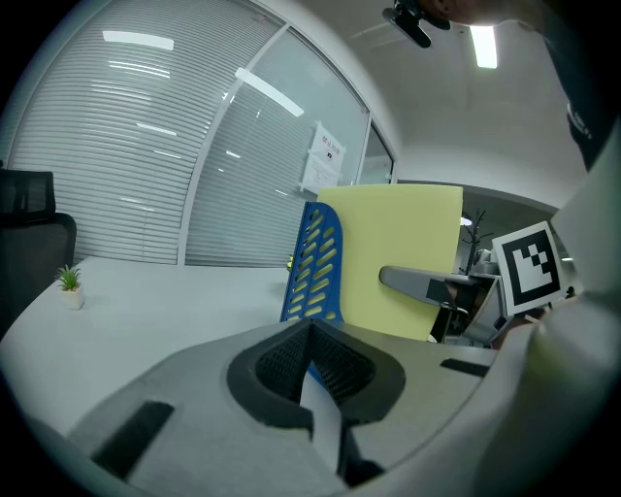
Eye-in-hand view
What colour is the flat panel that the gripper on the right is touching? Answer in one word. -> Yellow
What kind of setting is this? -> It is an office-like room with a white table beside glass panels with blinds.
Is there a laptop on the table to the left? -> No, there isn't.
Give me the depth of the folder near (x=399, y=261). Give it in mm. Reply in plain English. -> Roughly 156 millimetres.
